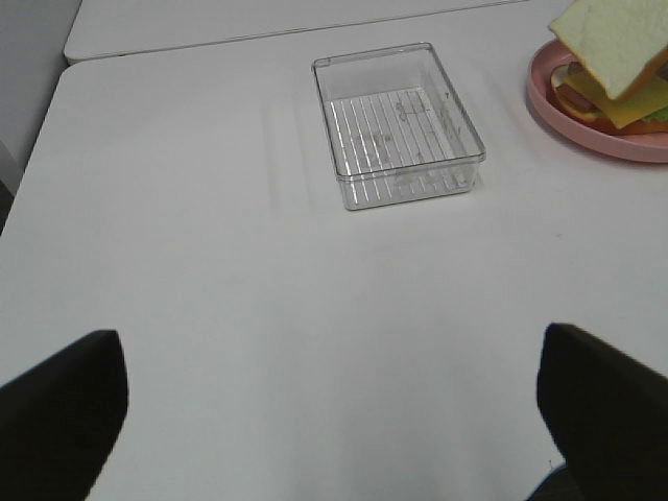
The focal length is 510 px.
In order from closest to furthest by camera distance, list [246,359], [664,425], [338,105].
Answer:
[664,425] → [246,359] → [338,105]

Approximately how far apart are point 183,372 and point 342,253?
0.531 ft

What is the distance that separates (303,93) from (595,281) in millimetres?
372

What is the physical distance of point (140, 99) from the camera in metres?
0.624

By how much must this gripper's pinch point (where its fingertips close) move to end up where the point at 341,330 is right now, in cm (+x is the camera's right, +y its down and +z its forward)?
(0.8, 4.9, 28.3)

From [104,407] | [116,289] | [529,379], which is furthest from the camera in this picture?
[116,289]

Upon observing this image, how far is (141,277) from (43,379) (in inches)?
14.85

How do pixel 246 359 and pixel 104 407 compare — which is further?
pixel 246 359

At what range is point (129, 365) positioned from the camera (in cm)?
39.7

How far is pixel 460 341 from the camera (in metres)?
0.389

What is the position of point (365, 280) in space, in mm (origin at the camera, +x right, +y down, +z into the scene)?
(28, 44, 433)

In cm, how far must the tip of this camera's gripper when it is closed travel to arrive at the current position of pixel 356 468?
25.0

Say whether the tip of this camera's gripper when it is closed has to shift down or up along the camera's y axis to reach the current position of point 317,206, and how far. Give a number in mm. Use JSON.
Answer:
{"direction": "up", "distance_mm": 52}

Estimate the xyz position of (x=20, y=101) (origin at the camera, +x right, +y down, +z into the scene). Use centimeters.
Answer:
(-34.8, -14.0, 58.0)

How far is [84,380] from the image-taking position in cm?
10.1

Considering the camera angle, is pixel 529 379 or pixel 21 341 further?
pixel 21 341

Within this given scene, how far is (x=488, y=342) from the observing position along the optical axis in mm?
388

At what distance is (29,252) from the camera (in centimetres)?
47.8

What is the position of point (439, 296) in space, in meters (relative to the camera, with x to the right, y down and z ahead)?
(0.087, 0.056, 0.417)

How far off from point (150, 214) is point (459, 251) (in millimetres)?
293

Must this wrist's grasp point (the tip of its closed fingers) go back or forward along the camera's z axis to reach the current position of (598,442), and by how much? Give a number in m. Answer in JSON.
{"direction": "back", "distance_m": 0.022}

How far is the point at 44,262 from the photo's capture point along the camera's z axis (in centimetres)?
46.9

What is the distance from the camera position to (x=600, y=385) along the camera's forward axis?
9.7 centimetres

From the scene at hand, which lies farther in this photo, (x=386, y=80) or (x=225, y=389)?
(x=386, y=80)

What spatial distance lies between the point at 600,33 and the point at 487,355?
0.328m

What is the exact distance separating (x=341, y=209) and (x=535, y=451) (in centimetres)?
25.3

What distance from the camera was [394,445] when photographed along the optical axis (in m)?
0.344
